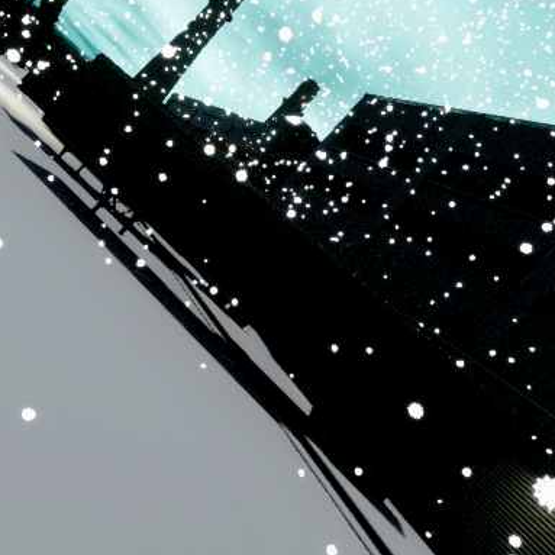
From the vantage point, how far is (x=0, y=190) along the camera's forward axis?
9.45m

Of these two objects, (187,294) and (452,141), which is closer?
(187,294)

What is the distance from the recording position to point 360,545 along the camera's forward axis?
29.8 feet

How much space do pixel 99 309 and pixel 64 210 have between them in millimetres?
5769

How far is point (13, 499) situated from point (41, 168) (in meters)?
14.4

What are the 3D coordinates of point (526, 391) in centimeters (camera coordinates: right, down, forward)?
(785, 363, 1581)

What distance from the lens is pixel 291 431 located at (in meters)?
12.0

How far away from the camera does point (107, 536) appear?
12.6 ft

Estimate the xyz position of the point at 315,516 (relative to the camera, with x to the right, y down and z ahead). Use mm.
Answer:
(621, 4225, 8414)

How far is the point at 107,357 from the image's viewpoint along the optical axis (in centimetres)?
684

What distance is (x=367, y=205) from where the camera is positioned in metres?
24.6

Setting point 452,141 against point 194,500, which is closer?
point 194,500

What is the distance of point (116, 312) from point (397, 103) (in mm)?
24003

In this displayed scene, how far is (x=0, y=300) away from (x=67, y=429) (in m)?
2.13

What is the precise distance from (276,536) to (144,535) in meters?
2.79

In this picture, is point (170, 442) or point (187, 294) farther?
point (187, 294)

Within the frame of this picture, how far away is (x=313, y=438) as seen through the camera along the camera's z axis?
11740 millimetres

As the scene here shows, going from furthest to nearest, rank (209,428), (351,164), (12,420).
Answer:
1. (351,164)
2. (209,428)
3. (12,420)

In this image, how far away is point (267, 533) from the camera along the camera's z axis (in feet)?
20.8

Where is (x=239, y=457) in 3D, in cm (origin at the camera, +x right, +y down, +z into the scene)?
(-67, 301, 782)

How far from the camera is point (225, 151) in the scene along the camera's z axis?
3812 cm

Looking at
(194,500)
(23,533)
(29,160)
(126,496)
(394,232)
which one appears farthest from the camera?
(394,232)

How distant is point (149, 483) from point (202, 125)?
141 ft
